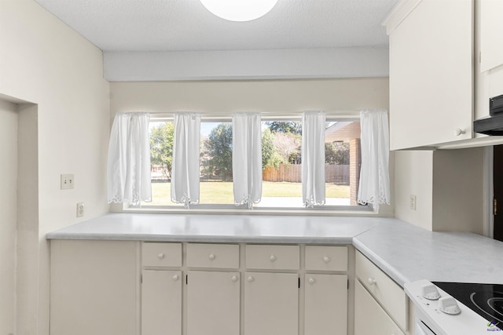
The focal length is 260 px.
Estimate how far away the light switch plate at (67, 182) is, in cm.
196.5
